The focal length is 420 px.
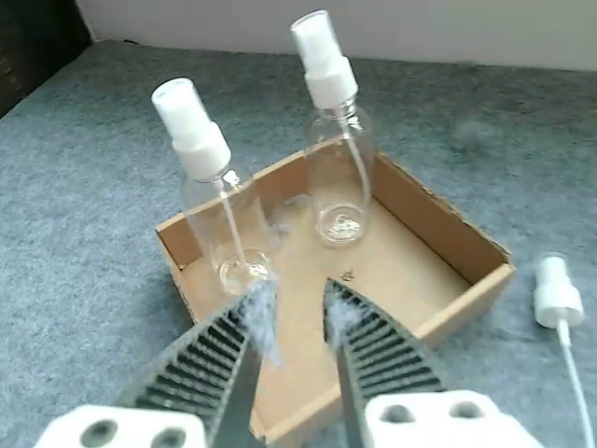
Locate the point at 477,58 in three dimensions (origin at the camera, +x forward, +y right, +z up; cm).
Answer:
(40.7, 17.3, 15.9)

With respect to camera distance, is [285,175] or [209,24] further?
[209,24]

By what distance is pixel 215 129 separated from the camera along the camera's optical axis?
19.4cm

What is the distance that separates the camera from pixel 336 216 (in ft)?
0.895

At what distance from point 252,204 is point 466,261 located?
0.129m

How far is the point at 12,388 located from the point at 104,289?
0.079m

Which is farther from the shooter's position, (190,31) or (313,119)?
(190,31)

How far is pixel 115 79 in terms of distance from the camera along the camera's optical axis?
18.61 inches

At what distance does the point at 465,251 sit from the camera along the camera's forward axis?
0.804ft

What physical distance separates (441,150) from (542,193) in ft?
0.254

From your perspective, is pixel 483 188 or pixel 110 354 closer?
pixel 110 354

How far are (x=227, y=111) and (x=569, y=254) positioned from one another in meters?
0.304

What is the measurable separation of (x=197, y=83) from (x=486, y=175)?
0.984 ft

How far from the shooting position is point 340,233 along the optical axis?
0.923ft

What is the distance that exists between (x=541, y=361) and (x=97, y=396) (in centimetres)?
25.2

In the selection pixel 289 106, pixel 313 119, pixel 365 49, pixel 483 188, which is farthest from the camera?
pixel 365 49

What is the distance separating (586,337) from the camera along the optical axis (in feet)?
0.750

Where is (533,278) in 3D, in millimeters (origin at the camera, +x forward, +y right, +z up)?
(254, 141, -33)

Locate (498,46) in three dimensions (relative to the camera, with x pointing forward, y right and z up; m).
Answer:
(0.393, 0.187, 0.165)

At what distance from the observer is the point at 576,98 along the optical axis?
1.123ft

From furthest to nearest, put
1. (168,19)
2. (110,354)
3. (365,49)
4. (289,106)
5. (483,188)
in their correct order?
(168,19)
(365,49)
(289,106)
(483,188)
(110,354)

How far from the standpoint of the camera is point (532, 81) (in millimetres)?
362

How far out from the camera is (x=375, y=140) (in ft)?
1.147
